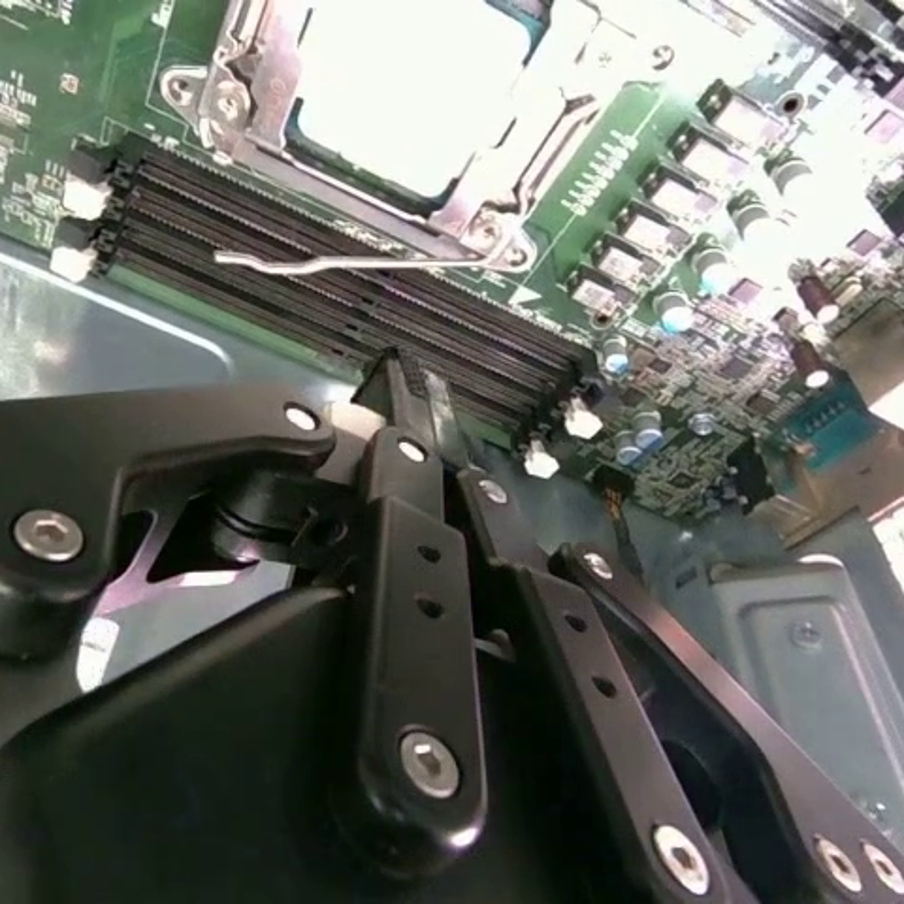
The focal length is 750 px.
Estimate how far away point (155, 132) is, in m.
0.189
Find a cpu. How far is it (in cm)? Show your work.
Location: (417, 85)
Opposite edges: (303, 40), (505, 118)
Apparent span = √((505 − 303)² + (118 − 40)²) = 217 px
True span ≈ 4.8 cm
Distance from the camera = focal length × true span ÷ apparent span = 750 × 4.8 ÷ 217 = 16.6 cm
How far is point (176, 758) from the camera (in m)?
0.063
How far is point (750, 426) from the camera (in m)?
0.234
